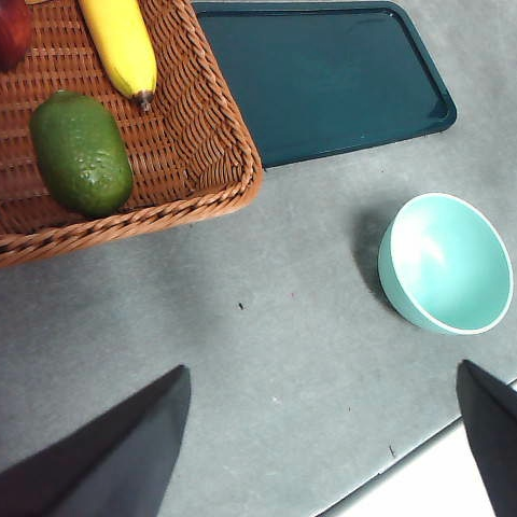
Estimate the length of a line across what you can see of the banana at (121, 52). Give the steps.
Physical size ≈ 3.7 cm
Edge pixels: (100, 60), (151, 41)
Apparent size = √((151 - 100)² + (60 - 41)²) = 54 px
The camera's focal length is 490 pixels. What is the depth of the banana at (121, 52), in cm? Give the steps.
Distance = focal length × physical size / apparent size = 490 × 3.7 / 54 = 33.6 cm
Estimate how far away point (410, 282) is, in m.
0.44
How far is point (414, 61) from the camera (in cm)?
54.2
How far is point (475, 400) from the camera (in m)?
0.11
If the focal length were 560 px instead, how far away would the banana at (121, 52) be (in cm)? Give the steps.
Distance = focal length × physical size / apparent size = 560 × 3.7 / 54 = 38.4 cm
